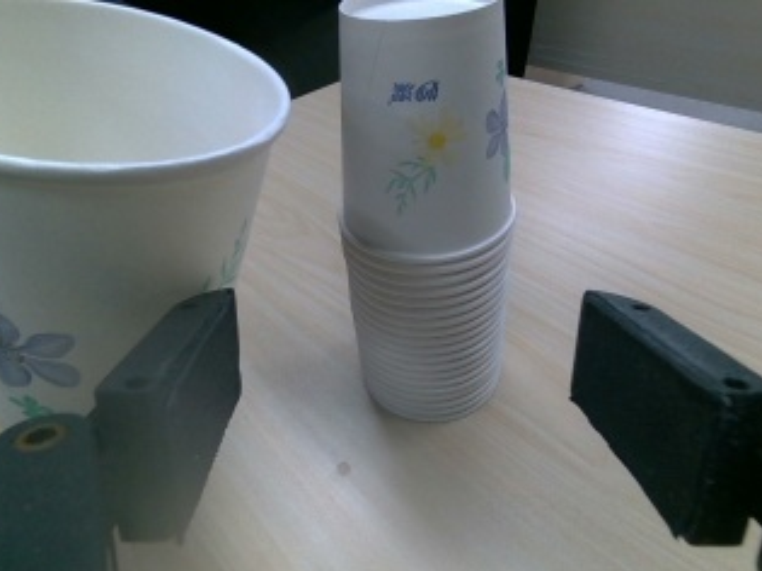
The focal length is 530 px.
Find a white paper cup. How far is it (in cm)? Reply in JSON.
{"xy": [422, 49], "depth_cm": 15.6}
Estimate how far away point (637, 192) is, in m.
0.386
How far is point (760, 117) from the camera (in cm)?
124.6
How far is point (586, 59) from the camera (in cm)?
147.4
